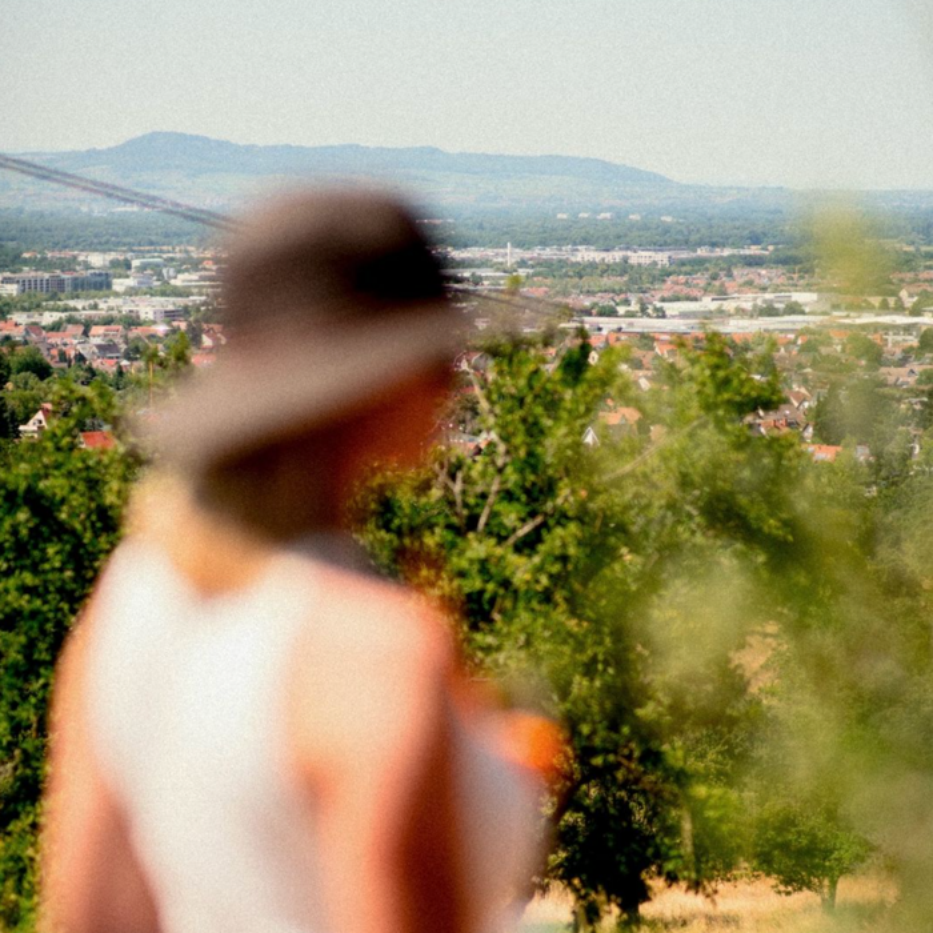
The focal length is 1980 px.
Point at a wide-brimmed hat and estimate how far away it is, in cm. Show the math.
Pixel: (312, 324)
Endpoints: (168, 460), (416, 225)
Size in pixels = √((416 − 168)² + (460 − 225)²) = 342 px
Physical size ≈ 34.0 cm
Depth = focal length × physical size ÷ size in pixels = 1980 × 34.0 ÷ 342 = 196.8 cm
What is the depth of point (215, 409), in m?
1.975
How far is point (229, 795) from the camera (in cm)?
188.5
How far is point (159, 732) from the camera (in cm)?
195.5
